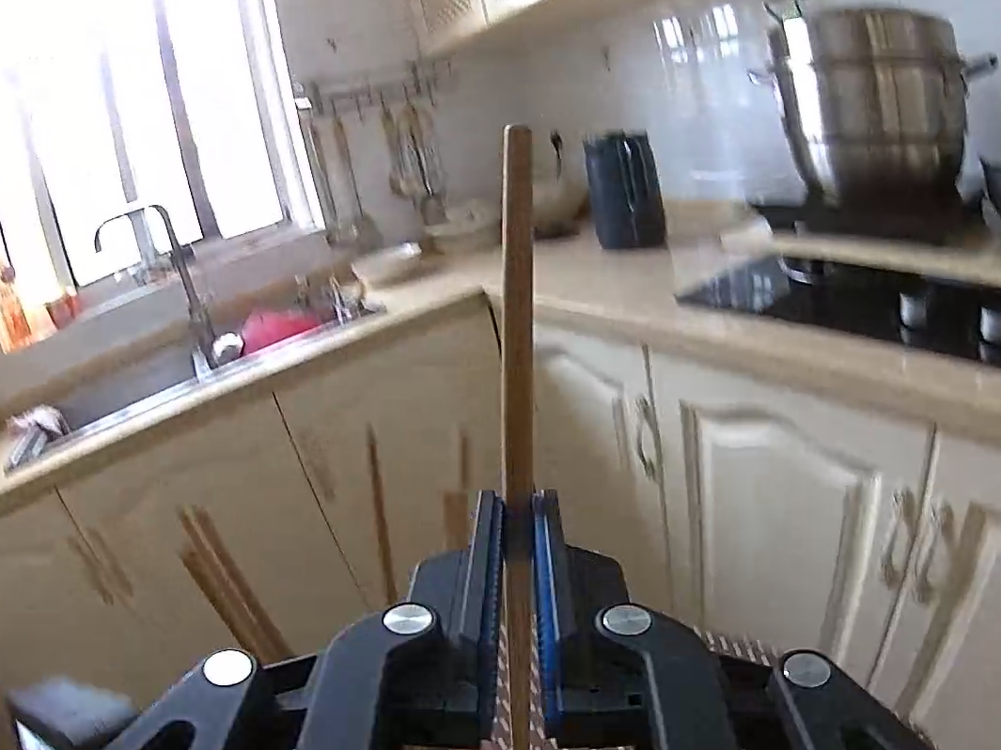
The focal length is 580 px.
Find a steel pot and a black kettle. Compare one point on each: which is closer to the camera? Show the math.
Steel pot: pixel (870, 85), depth ≈ 55.5 cm
Black kettle: pixel (619, 158), depth ≈ 105.9 cm
Compare the depths: 55.5 < 105.9
Answer: steel pot
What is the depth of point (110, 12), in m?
1.068
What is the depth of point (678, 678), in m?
0.066
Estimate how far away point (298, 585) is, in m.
0.994
